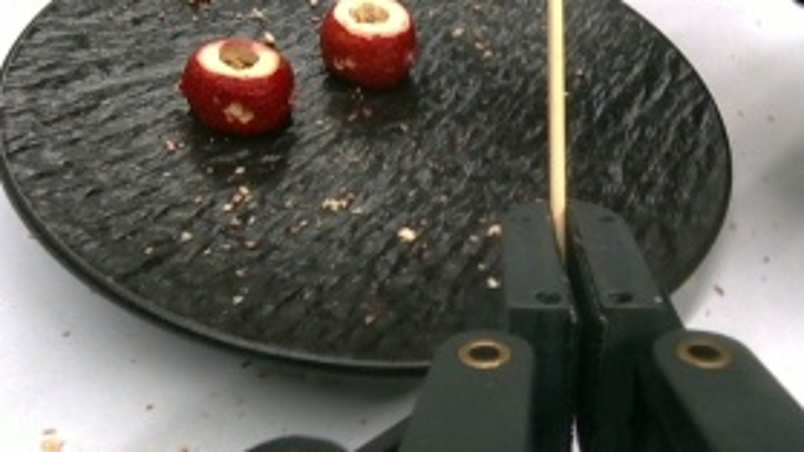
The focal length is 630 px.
Q1. Find the distance between the black textured plate and the camera.
A1. 5.8 in

Q2. What's the camera depth reading for the cored red fruit at [234, 82]?
A2. 6.6 in

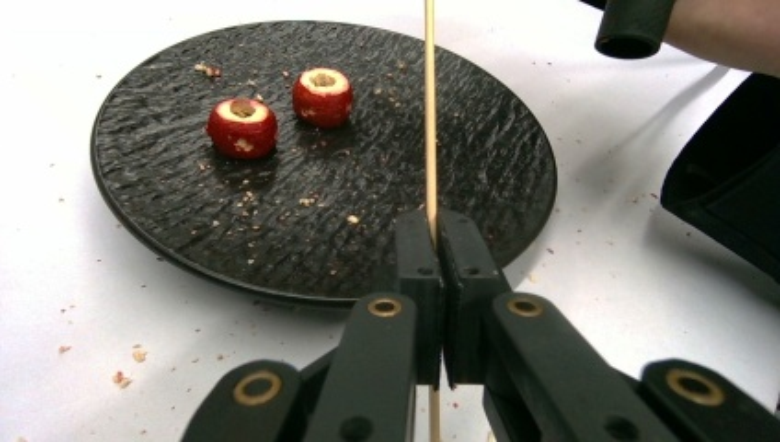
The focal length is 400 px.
Q3. Find the distance between the cored red fruit at [241, 126] and the camera.
A3. 6.6 in

Q4. What's the camera depth reading for the black textured plate?
A4. 5.9 in

